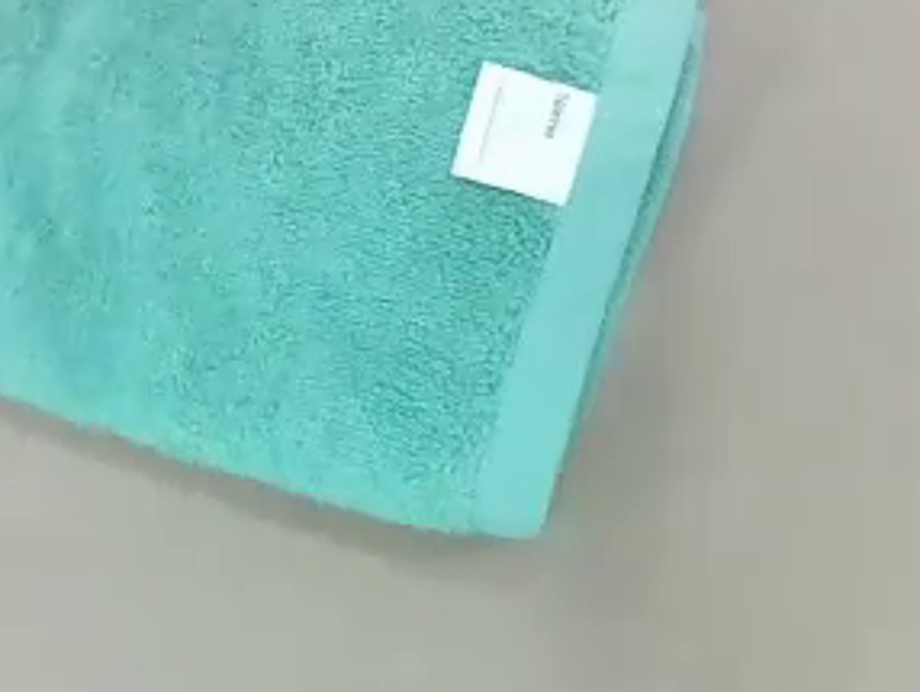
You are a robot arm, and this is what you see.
Determine whether the small white tag is wider than 0.7 in. (yes/no) Yes.
